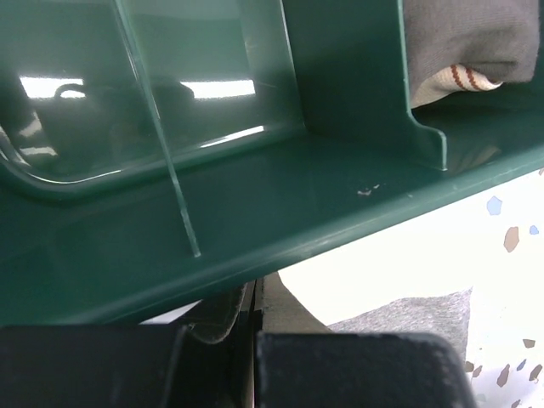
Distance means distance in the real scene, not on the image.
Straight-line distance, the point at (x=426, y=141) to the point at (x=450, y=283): 160mm.
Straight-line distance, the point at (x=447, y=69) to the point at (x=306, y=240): 76mm.
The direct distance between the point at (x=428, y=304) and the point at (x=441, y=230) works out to 48mm.
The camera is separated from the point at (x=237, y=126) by 134mm.
